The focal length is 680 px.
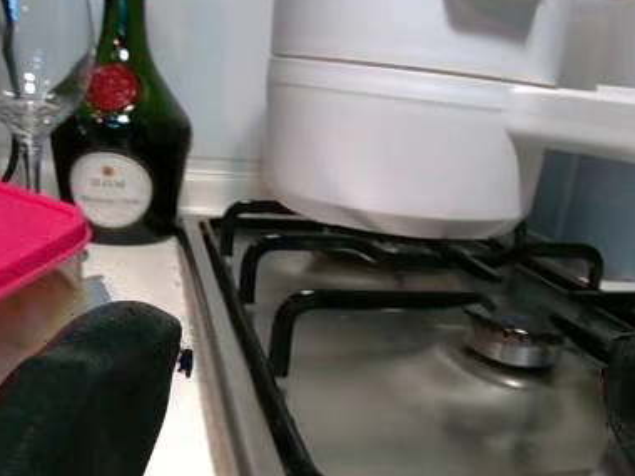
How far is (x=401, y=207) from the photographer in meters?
0.385

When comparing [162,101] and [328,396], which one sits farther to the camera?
[162,101]

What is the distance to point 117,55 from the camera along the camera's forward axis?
47.0 centimetres

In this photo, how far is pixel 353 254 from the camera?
0.472m

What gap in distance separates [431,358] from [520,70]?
175 mm

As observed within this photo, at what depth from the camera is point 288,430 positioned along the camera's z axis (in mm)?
226

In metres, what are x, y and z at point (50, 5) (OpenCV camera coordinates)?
(-0.166, -0.144, 0.432)

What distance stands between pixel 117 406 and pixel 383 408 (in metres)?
0.198

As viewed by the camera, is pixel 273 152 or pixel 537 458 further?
pixel 273 152

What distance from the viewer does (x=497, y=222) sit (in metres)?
0.406

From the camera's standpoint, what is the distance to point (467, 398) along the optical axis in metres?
0.275

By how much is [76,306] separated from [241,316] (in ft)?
0.417

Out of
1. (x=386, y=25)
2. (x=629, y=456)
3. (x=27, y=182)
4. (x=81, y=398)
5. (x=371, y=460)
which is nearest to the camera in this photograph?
(x=81, y=398)

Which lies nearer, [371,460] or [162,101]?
[371,460]

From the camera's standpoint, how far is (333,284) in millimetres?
416

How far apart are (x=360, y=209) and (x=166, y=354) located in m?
0.304

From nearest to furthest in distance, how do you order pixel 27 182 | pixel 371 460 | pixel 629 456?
1. pixel 629 456
2. pixel 371 460
3. pixel 27 182

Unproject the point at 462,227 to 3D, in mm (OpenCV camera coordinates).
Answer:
(86, -6, 396)

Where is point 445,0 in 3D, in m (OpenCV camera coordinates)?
(0.068, -0.125, 0.360)

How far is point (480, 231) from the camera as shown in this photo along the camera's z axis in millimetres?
403

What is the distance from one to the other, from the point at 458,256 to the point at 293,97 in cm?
14.2

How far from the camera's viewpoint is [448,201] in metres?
0.385

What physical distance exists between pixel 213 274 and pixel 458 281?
0.506 feet
